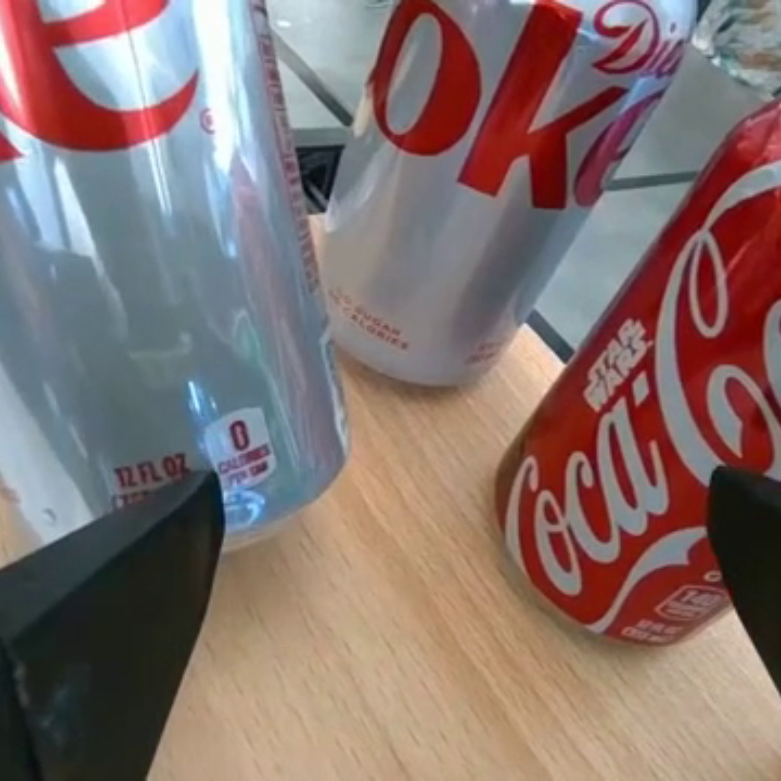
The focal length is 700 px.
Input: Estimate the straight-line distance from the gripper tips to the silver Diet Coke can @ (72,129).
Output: About 77 mm from the silver Diet Coke can @ (72,129).
